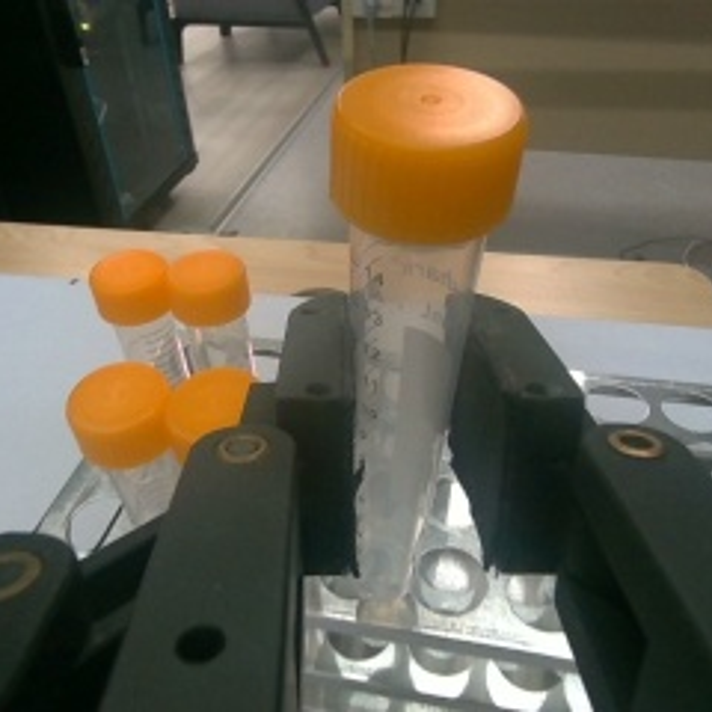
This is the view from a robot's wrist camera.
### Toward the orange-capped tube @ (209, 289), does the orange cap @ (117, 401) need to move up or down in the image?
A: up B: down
A

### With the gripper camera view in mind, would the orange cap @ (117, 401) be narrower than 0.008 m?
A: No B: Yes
A

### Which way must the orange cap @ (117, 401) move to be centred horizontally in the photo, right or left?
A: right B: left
A

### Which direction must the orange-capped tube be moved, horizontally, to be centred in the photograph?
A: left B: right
B

